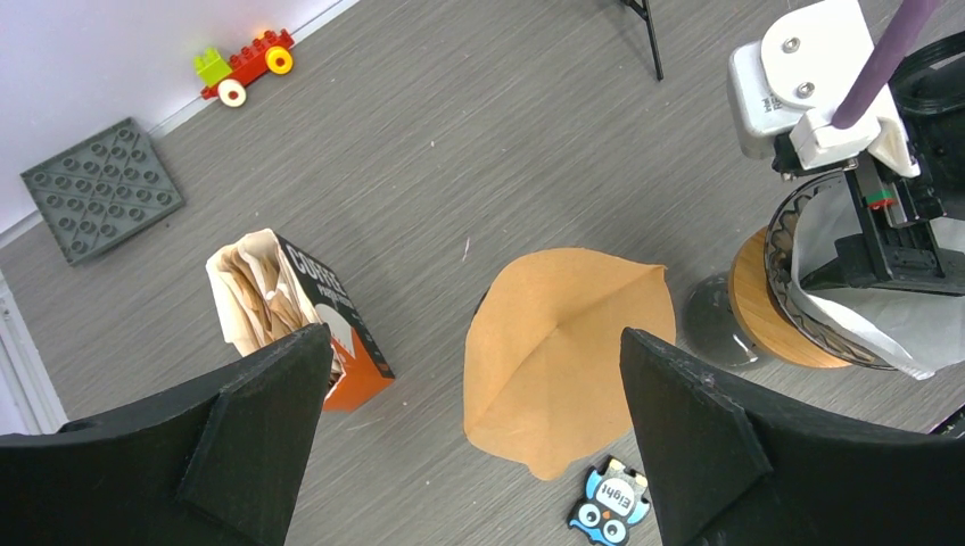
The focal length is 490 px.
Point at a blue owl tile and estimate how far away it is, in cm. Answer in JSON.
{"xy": [609, 501], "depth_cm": 40.8}
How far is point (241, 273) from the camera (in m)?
0.370
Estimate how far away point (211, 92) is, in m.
0.551
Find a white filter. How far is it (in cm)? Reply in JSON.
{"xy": [876, 324], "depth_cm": 23.7}
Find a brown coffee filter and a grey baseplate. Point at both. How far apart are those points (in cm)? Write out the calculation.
Brown coffee filter: at (563, 353), depth ~ 29.0 cm
Grey baseplate: at (102, 188), depth ~ 53.2 cm
Difference across the image ~ 48.4 cm
Depth difference = 53.2 - 29.0 = 24.2 cm
Total distance = sqrt(difference across the image**2 + depth difference**2) = sqrt(48.4**2 + 24.2**2) = 54.1 cm
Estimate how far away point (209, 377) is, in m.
0.101
